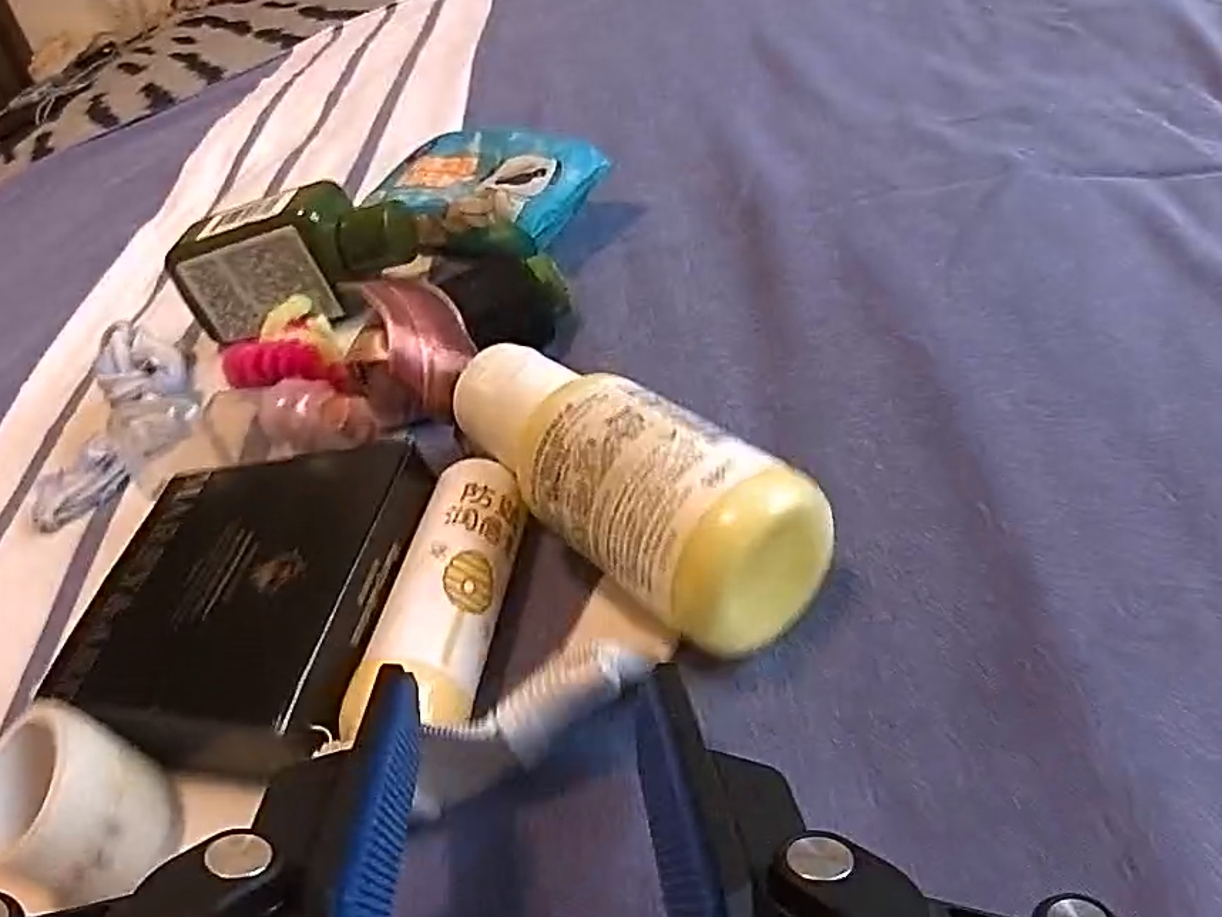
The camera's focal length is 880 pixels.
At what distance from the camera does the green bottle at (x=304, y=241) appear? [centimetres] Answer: Roughly 24.6 cm from the viewpoint.
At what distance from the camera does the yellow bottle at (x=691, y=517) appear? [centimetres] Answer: Roughly 12.7 cm from the viewpoint.
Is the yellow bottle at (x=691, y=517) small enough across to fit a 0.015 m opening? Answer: no
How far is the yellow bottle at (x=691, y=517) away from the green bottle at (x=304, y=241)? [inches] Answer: approx 6.6 in
